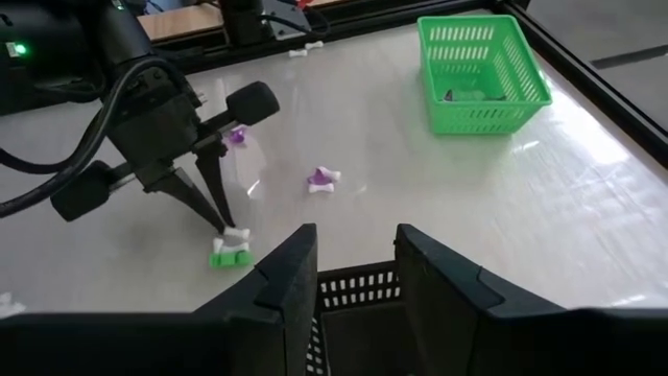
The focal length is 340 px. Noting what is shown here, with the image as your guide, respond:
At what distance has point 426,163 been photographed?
0.35 meters

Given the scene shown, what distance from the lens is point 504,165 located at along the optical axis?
34.4cm

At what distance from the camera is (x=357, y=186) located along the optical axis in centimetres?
33.8

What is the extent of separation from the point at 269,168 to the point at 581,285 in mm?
298

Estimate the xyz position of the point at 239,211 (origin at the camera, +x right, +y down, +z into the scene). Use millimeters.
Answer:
(-89, 26, 329)

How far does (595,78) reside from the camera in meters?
0.39

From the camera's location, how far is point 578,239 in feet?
0.97

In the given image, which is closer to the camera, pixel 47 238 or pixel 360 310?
pixel 360 310

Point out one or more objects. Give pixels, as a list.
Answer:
- black mesh basket (359, 298)

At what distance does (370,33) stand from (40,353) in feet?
1.70

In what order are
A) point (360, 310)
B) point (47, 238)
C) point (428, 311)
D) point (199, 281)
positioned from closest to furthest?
point (428, 311)
point (360, 310)
point (199, 281)
point (47, 238)

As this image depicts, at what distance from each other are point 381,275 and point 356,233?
2.65 inches

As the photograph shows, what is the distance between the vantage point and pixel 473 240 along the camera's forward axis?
0.984ft

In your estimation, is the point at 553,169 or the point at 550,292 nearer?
the point at 550,292

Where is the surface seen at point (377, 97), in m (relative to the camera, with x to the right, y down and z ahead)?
(0.055, -0.105, 0.411)

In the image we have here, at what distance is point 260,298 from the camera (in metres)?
0.06

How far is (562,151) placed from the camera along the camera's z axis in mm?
350

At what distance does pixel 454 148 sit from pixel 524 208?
0.09m
